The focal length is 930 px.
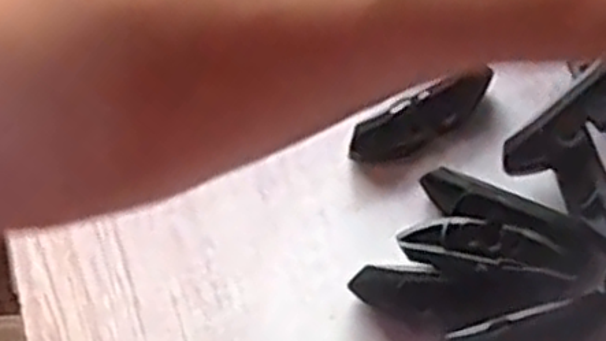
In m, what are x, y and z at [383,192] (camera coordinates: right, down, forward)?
(0.035, 0.009, 0.405)

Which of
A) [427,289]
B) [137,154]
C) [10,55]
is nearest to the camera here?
[10,55]

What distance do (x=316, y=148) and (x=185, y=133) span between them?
0.140 m

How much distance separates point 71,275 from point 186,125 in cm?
14.8

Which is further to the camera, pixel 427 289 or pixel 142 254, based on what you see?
pixel 142 254

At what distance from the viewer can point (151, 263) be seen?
400 mm

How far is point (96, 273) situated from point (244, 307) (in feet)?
0.210

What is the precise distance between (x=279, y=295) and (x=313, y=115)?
12.5 cm

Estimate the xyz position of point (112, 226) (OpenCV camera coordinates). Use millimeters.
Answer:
(-79, 23, 408)

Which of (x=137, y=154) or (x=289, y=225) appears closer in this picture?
(x=137, y=154)

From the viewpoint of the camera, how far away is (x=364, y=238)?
0.393 meters

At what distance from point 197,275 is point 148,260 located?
22 mm

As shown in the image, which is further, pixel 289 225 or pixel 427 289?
pixel 289 225

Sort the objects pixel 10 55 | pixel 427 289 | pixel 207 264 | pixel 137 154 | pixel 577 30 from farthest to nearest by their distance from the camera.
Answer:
pixel 207 264, pixel 427 289, pixel 137 154, pixel 10 55, pixel 577 30

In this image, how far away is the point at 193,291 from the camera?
393 mm

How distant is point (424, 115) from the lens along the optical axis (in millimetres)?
397

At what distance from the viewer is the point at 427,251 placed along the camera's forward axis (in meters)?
0.360

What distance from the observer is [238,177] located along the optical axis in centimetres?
41.4

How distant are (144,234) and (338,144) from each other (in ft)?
0.297

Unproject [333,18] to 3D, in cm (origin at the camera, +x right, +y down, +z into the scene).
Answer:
(0.8, -3.9, 23.9)

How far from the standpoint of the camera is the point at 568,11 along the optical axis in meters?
0.217

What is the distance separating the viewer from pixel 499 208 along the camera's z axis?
37.6 centimetres

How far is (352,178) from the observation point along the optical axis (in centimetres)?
40.6
